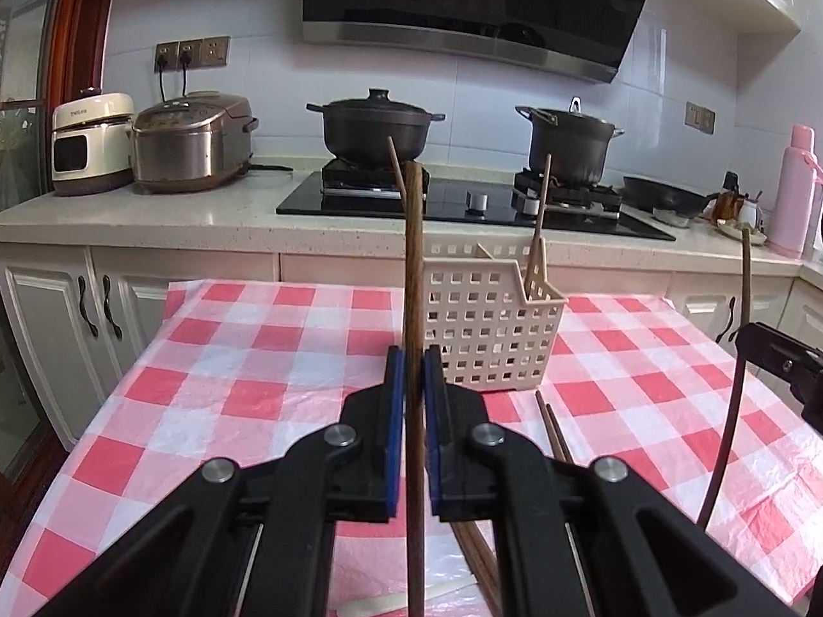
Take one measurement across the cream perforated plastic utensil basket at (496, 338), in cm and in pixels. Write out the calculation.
Actual size ≈ 15.8 cm
Edges: (492, 390), (495, 238)
Size in the image = √((495 - 492)² + (390 - 238)²) = 152 px
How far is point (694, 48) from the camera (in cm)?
106.2
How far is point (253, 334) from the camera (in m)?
0.453
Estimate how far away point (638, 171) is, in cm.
122.0
